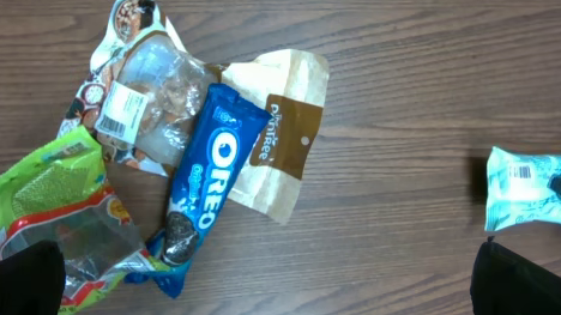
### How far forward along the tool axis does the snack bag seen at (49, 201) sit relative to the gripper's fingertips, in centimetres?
18.0

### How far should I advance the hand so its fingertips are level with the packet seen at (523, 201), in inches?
9.9

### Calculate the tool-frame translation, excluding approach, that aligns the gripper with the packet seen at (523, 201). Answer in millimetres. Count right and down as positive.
(267, 171)

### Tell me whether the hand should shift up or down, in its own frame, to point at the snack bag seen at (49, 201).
down

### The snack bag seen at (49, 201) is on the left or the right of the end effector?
left

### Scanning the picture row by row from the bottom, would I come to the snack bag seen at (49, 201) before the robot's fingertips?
no

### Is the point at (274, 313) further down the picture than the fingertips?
yes

